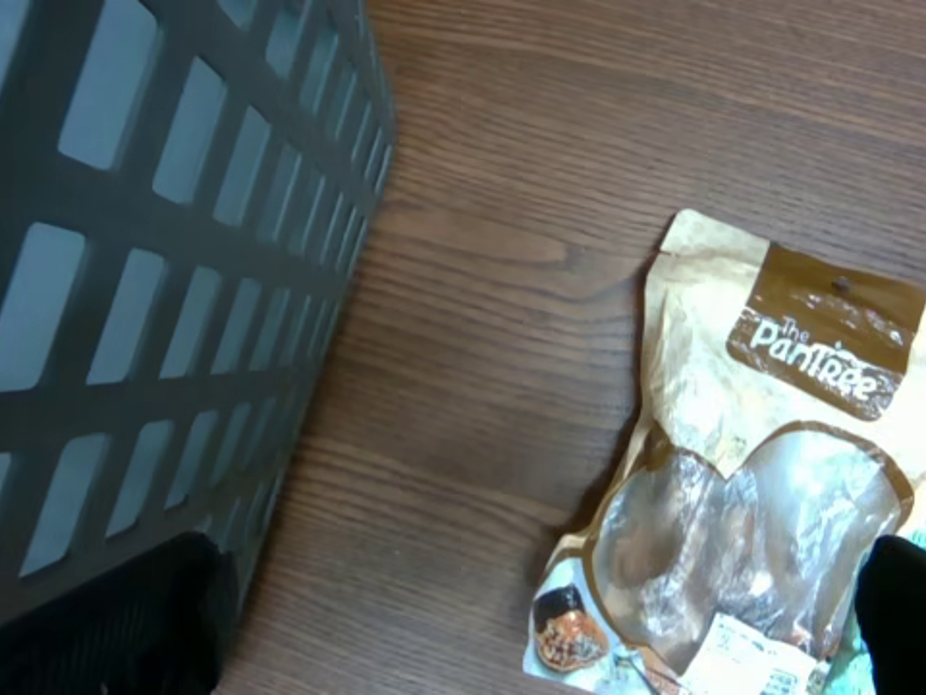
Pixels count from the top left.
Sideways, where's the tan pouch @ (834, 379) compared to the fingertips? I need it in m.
0.135 meters right

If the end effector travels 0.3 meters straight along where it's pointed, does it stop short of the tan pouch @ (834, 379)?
no

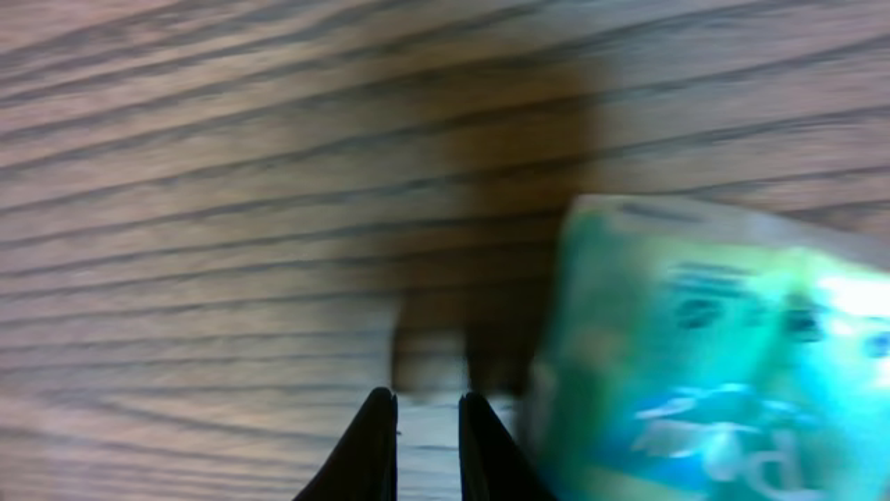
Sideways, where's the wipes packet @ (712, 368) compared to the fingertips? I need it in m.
0.043 meters right

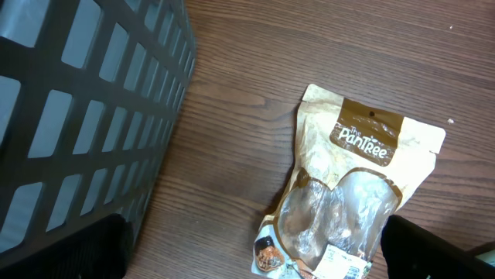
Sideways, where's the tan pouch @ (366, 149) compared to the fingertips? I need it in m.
0.130 meters right

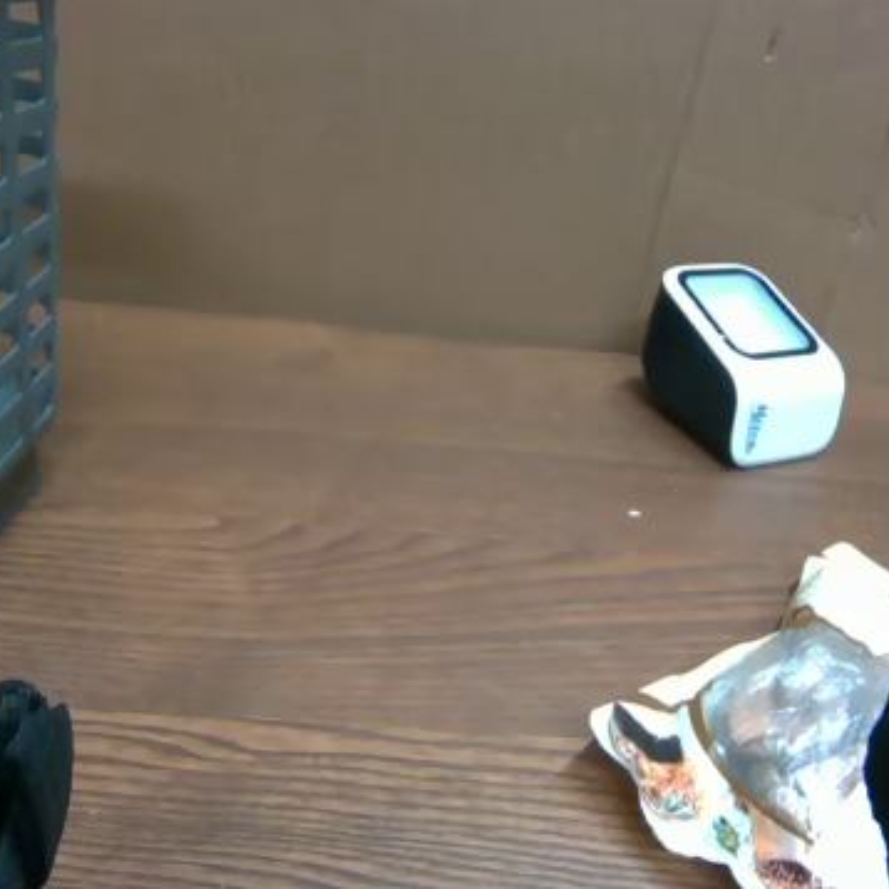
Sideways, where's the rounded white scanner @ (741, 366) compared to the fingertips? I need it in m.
0.175 meters right

